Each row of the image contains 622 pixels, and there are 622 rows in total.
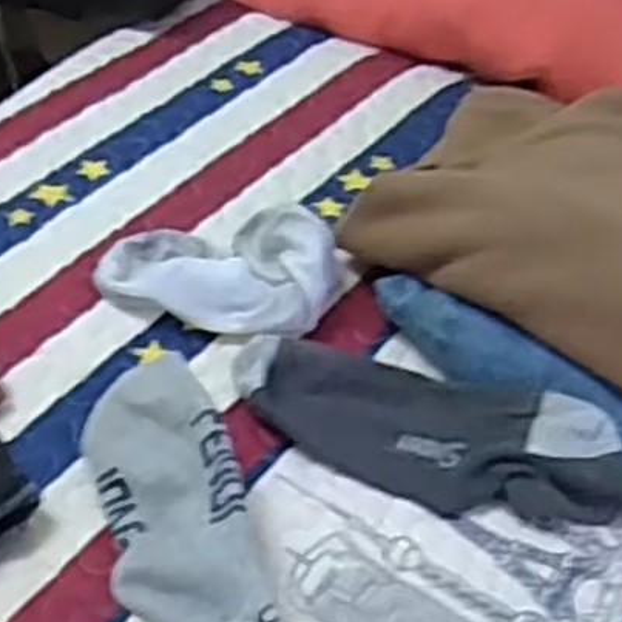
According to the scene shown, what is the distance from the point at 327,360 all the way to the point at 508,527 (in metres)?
0.130

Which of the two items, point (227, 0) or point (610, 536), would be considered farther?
point (227, 0)

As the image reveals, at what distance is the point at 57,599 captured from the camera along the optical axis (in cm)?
53.6

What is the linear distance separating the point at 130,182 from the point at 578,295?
12.27 inches

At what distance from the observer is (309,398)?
2.057 feet

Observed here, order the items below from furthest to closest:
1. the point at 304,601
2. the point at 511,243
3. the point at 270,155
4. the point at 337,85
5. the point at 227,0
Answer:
the point at 227,0 → the point at 337,85 → the point at 270,155 → the point at 511,243 → the point at 304,601

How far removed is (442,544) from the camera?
0.584 meters

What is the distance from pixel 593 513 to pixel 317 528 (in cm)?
14.4

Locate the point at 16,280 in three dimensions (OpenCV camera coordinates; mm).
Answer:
(-178, -19, 686)

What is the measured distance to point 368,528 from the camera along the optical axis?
0.586m

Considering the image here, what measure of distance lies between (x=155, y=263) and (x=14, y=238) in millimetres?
105

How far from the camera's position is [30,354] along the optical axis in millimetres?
638

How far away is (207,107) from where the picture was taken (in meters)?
0.847

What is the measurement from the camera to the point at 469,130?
0.822m

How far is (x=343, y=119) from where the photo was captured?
0.864 metres

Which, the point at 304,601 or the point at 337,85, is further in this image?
the point at 337,85

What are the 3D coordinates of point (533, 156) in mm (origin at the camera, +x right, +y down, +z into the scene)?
(141, -98, 741)

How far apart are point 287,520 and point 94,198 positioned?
0.915 ft

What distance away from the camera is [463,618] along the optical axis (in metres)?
0.557

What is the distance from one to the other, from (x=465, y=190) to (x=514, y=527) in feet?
0.604

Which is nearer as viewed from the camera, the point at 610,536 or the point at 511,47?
the point at 610,536

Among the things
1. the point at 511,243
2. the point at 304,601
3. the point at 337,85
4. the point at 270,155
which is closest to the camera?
the point at 304,601

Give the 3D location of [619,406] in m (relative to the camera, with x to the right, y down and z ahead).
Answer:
(0.159, 0.049, 0.612)
